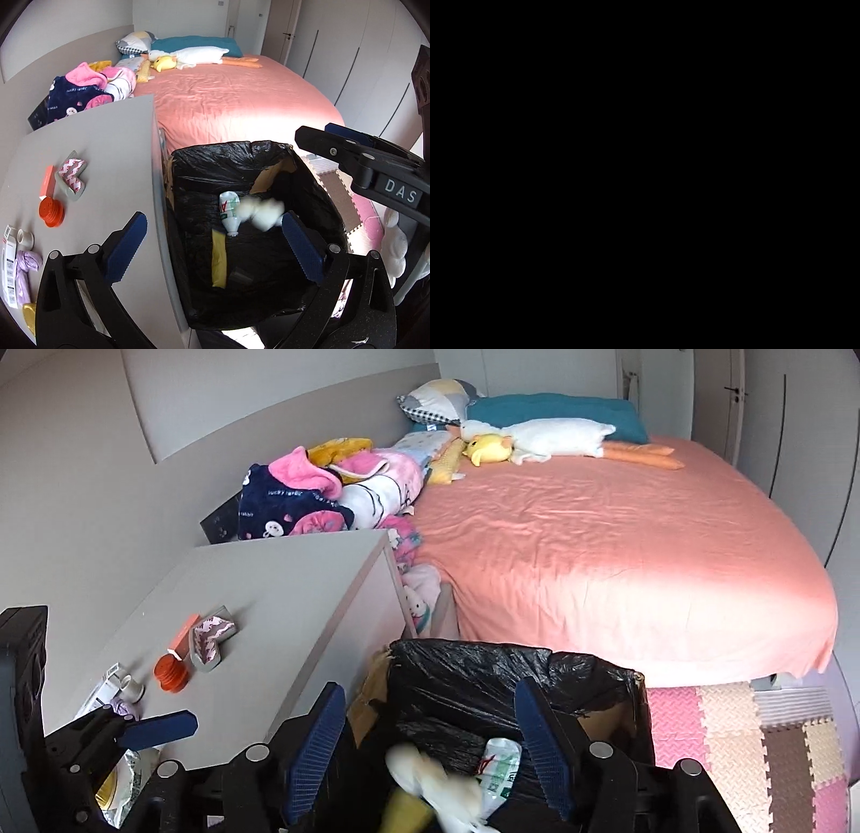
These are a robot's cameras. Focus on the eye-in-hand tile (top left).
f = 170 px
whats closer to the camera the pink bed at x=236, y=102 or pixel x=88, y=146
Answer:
Pixel x=88, y=146
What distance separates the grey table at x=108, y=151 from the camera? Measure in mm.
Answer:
241 millimeters
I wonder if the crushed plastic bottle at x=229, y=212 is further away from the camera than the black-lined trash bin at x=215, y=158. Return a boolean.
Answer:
True
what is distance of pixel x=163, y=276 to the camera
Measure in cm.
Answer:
14.5 centimeters
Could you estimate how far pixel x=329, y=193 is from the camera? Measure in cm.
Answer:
114.8 centimeters
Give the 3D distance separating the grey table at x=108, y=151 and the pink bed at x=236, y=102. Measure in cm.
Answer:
83.3 centimeters
